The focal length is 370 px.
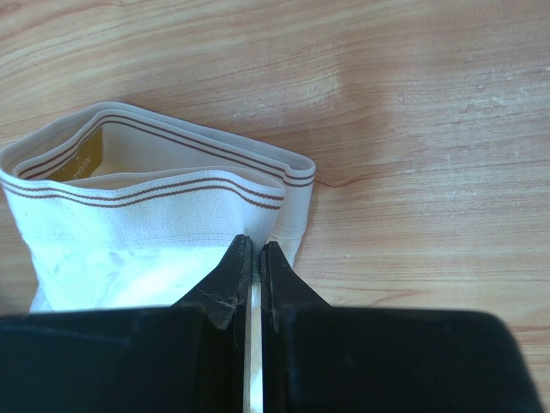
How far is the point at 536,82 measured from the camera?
0.480 feet

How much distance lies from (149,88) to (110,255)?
8.7 centimetres

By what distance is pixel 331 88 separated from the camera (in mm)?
166

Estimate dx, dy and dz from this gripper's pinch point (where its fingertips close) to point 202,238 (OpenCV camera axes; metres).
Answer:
(-0.024, -0.003, 0.003)

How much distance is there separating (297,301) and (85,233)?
113 mm

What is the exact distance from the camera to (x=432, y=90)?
15.6 cm

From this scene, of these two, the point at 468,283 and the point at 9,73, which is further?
the point at 9,73

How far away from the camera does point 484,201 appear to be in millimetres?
166

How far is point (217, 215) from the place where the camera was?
0.477 ft

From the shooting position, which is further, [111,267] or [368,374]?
[111,267]

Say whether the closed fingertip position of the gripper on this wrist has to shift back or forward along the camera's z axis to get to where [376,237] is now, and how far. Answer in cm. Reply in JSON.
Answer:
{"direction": "forward", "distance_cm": 3.6}

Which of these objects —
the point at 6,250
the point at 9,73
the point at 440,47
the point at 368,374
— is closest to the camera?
the point at 368,374

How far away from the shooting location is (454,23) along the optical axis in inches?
5.75

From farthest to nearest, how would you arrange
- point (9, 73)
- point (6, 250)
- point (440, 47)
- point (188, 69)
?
point (6, 250) → point (9, 73) → point (188, 69) → point (440, 47)

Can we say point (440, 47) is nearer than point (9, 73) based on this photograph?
Yes

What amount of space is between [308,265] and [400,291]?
4.9 centimetres

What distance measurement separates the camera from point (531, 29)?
0.463 ft

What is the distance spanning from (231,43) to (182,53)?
0.085 ft

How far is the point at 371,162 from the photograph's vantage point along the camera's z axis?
173mm

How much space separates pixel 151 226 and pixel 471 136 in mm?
140

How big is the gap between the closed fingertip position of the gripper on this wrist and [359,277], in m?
0.071

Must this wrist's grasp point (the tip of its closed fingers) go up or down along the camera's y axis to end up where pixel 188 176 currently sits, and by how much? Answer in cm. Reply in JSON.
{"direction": "up", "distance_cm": 2.8}

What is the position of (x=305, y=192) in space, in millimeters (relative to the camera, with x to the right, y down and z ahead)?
(14, -7, 179)

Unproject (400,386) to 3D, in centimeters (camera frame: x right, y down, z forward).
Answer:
(1.0, 1.5, 3.1)

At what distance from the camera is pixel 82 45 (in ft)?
0.616

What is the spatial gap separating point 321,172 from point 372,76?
4.9 cm

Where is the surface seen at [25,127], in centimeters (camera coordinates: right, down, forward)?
(-15.0, -4.8, 21.5)
